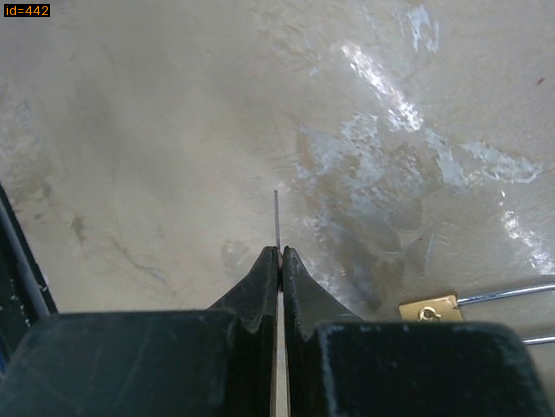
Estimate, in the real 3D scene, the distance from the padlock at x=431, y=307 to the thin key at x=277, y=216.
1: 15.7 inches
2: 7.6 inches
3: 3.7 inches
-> 3
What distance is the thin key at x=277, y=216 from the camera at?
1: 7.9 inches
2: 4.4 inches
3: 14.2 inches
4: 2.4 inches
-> 1
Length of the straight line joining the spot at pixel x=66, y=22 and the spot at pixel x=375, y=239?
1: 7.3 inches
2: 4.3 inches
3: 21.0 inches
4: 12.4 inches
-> 4
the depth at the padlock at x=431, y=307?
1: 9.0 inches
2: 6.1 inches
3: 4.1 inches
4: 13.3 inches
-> 2
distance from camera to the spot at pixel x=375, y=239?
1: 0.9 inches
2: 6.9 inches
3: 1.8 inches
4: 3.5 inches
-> 2
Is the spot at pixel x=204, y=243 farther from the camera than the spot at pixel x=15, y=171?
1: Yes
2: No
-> 2
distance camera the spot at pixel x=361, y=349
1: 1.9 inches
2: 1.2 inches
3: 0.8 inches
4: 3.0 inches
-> 2
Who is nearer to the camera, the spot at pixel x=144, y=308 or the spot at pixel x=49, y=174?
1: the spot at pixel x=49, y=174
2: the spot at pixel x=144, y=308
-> 2
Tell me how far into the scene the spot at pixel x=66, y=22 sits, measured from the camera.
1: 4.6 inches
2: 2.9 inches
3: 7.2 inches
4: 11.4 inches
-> 4
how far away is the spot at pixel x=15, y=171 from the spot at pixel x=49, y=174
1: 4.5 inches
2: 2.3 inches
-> 2
